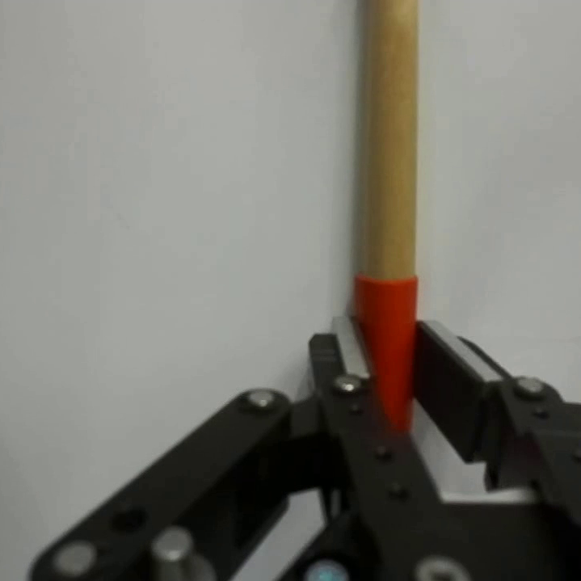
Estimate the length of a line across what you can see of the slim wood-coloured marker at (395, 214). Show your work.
Real size ≈ 1.4 cm
Opposite edges: (364, 213), (416, 215)
Size in the image = √((416 − 364)² + (215 − 213)²) = 52 px
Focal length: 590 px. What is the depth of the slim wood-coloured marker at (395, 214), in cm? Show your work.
Distance from the camera = focal length × real size / size in the image = 590 × 1.4 / 52 = 15.9 cm
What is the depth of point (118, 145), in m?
0.184
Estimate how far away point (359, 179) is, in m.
0.173
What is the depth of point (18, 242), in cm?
19.7
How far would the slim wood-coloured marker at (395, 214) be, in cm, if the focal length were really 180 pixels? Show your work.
Distance from the camera = focal length × real size / size in the image = 180 × 1.4 / 52 = 4.8 cm
